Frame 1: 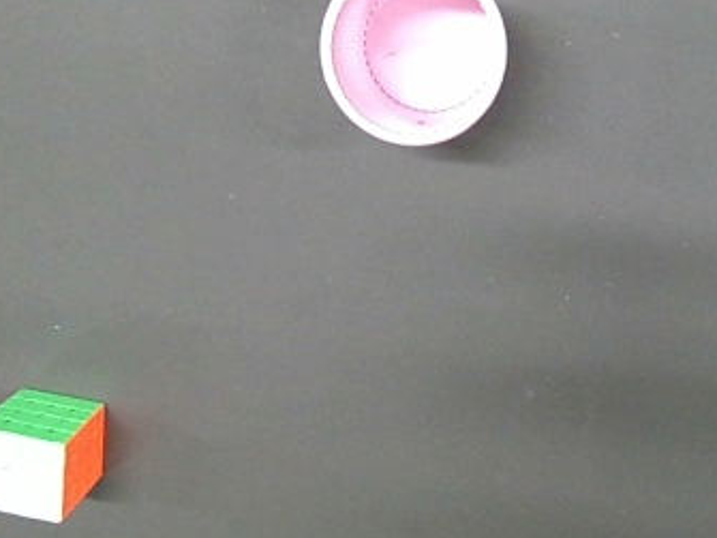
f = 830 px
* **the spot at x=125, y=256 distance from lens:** 56.4 cm.
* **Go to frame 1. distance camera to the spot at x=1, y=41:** 53.7 cm.
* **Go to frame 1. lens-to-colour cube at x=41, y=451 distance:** 55.0 cm.
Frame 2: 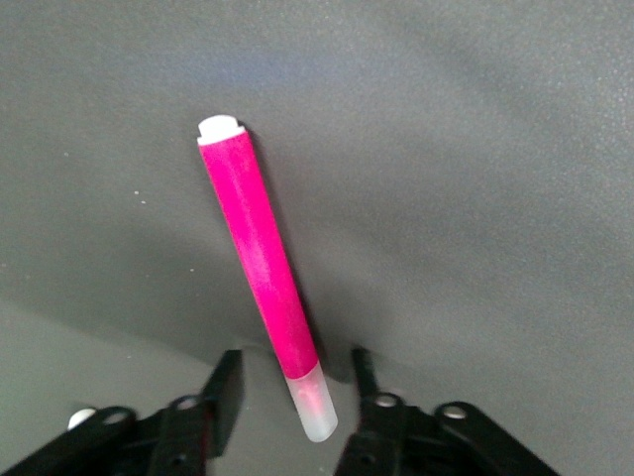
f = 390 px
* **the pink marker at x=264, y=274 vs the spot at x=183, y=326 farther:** The spot at x=183, y=326.
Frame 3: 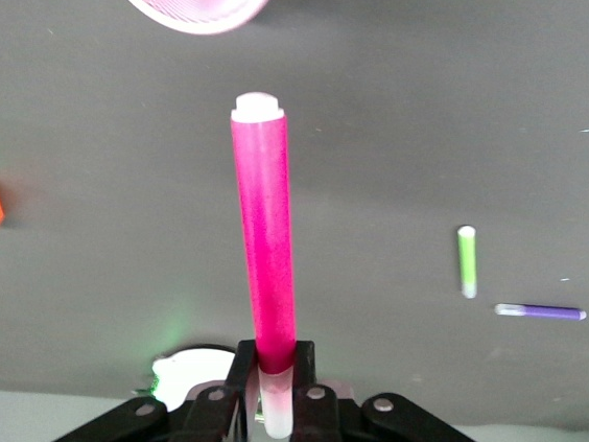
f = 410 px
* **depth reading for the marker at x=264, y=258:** 12.7 cm.
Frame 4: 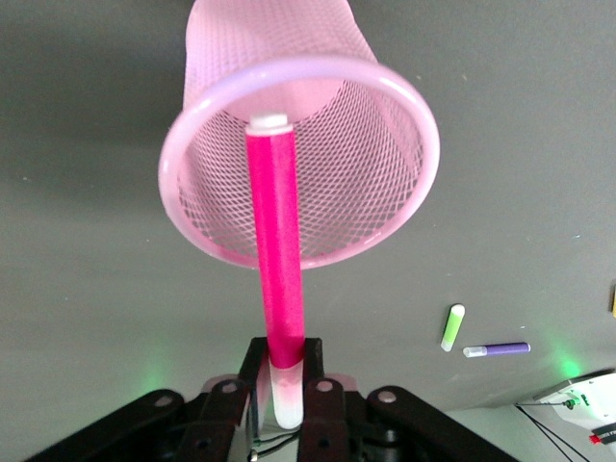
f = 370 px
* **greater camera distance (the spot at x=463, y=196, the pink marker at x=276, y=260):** The spot at x=463, y=196.
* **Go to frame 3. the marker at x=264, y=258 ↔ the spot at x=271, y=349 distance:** 3.8 cm.
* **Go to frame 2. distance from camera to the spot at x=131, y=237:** 14.7 cm.
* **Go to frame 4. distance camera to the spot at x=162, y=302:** 33.2 cm.
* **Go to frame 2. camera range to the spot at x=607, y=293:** 12.8 cm.
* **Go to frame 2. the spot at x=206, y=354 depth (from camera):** 16.7 cm.
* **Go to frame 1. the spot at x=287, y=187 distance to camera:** 53.2 cm.
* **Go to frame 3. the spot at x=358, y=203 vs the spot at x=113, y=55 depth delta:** 10.6 cm.
